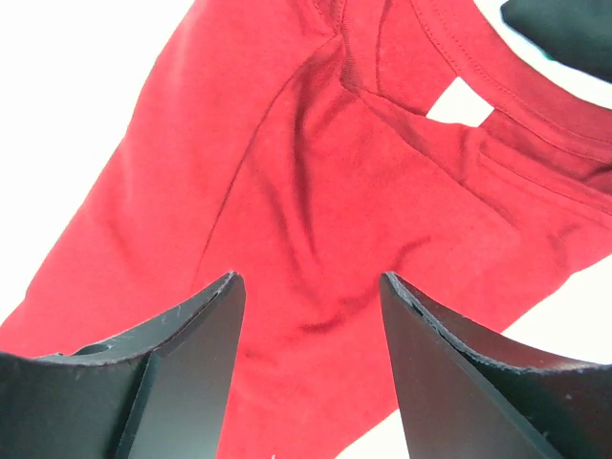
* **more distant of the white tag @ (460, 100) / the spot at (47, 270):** The spot at (47, 270)
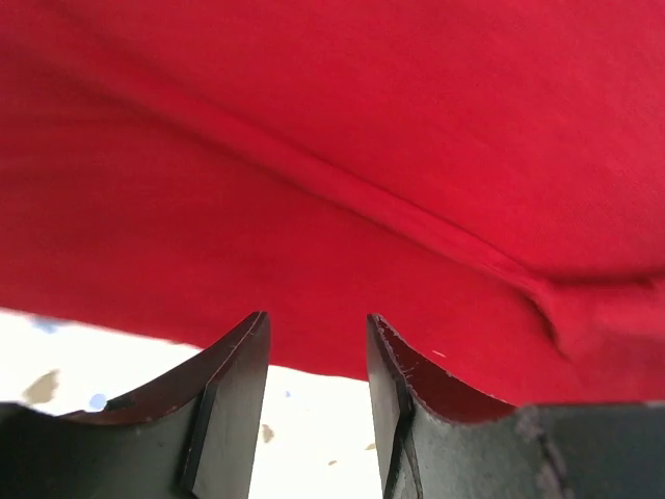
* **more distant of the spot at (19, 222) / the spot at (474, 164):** The spot at (474, 164)
